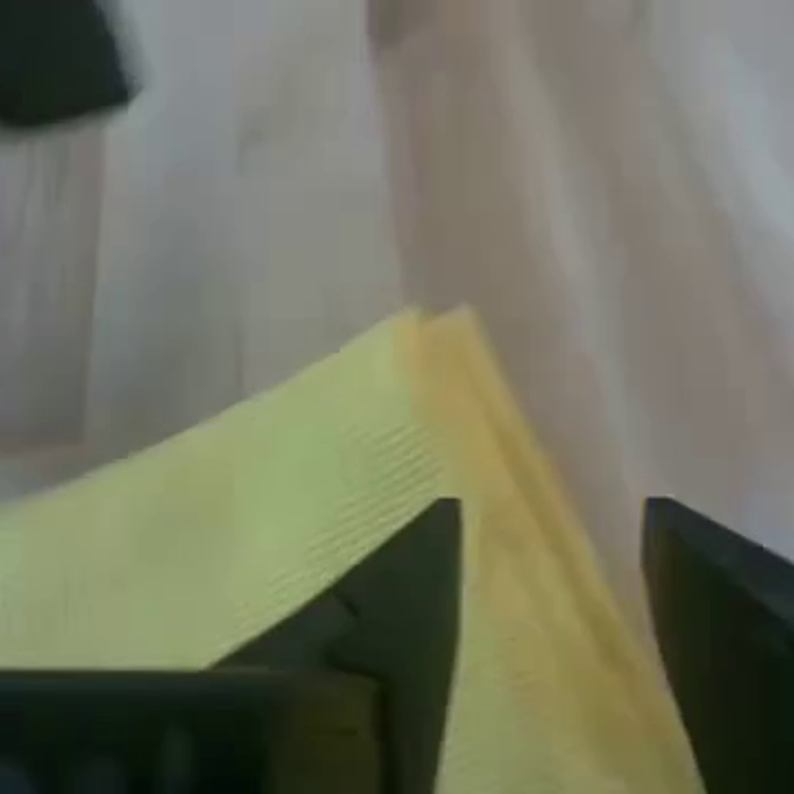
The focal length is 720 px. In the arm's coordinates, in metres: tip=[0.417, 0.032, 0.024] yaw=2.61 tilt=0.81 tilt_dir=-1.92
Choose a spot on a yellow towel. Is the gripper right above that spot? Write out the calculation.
Yellow towel: pixel (135, 570)
Where the gripper would land: (569, 568)
Gap right in the picture: about -0.095 m
Gap up in the picture: about 0.003 m
Picture right, in the arm's axes = (cos(yaw), sin(yaw)) = (cos(2.61), sin(2.61)) = (-0.862, 0.507)
Picture up, in the arm's axes = (-sin(yaw), cos(yaw)) = (-0.507, -0.862)
Move = gap right * picture right + gap up * picture up = -0.095 * (-0.862, 0.507) + 0.003 * (-0.507, -0.862) = (0.080, -0.051) m
Goal = tip + move = (0.417, 0.032) + (0.080, -0.051) = (0.497, -0.019) m
Length of the move = sqrt(0.080^2 + (-0.051)^2) = 0.095 m
Lined up (within 0.02 m)? 0.095 >= 0.02, so no
